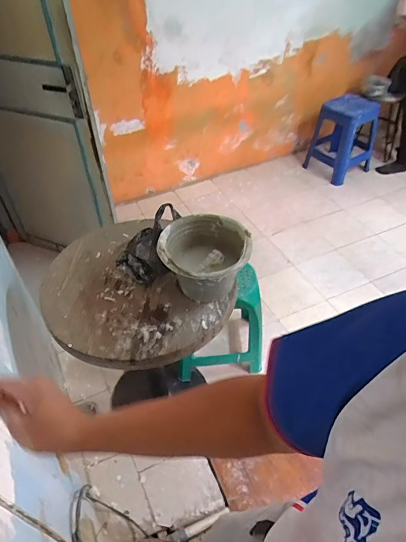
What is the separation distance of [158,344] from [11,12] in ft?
4.832

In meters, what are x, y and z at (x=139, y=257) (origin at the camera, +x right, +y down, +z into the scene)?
(-0.203, -0.042, 1.250)

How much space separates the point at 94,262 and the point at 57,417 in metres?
0.862

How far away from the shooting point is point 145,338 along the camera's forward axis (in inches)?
40.41

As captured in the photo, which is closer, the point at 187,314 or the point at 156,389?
the point at 187,314

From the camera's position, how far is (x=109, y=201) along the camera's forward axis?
78.13 inches

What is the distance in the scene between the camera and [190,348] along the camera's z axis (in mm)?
998

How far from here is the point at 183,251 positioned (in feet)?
3.900

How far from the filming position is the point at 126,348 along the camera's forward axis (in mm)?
1003

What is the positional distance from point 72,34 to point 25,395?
1518 mm

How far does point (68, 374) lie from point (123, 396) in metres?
0.279

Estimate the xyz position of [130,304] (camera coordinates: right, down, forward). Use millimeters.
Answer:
(-209, 99, 1107)

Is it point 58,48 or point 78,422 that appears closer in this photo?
point 78,422

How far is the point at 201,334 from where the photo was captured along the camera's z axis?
103.0 centimetres

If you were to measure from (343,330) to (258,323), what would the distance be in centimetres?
127.2

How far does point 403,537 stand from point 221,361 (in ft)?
5.190

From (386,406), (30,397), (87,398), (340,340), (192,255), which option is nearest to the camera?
(386,406)

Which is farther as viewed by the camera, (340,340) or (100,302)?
(100,302)

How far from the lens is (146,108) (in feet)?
8.623

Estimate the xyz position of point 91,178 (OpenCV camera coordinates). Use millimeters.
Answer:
(-561, -458, 1965)

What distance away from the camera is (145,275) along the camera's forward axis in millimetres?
1182

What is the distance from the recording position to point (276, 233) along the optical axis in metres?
2.546

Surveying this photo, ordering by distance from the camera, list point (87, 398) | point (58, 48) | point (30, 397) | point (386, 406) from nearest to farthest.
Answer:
point (386, 406), point (30, 397), point (58, 48), point (87, 398)
